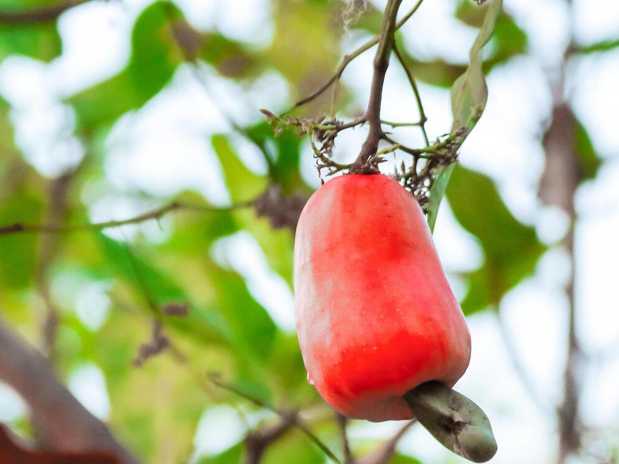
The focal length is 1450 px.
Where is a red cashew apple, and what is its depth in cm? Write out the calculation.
Pixel: (379, 308)
Endpoints: (333, 179), (463, 455)
Size in the image = √((463 − 333)² + (455 − 179)²) = 305 px
Real size ≈ 9.0 cm
Depth = focal length × real size / size in the image = 1450 × 9.0 / 305 = 42.8 cm
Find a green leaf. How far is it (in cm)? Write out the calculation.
Pixel: (493, 239)
Endpoints: (471, 170), (506, 292)
Size in the image = √((506 − 471)² + (292 − 170)²) = 127 px
Real size ≈ 6.4 cm
Depth = focal length × real size / size in the image = 1450 × 6.4 / 127 = 73.1 cm
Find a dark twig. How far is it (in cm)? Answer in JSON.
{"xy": [56, 229], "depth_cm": 57.2}
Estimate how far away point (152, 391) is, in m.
0.83
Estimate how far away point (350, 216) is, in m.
0.44
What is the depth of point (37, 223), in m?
0.89
